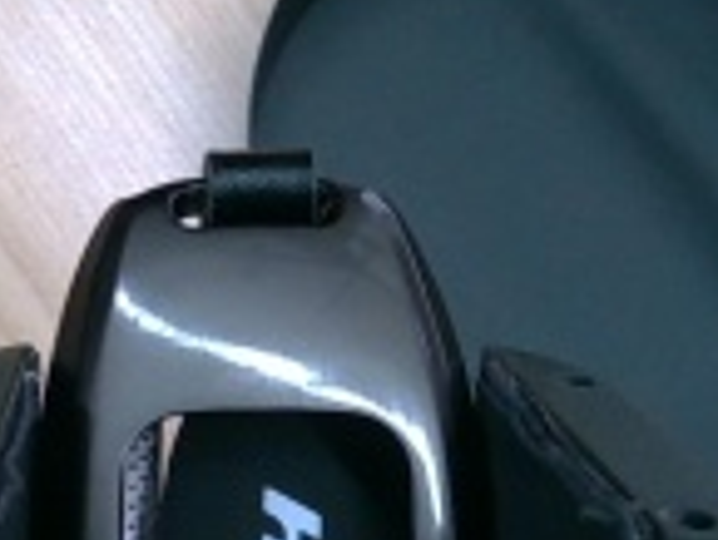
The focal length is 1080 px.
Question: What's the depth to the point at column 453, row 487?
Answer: About 8.5 centimetres

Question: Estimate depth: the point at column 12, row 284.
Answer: About 22.8 centimetres

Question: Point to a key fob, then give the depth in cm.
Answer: column 259, row 522, 8.0 centimetres

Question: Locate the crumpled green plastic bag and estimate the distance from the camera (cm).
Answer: No crumpled green plastic bag visible

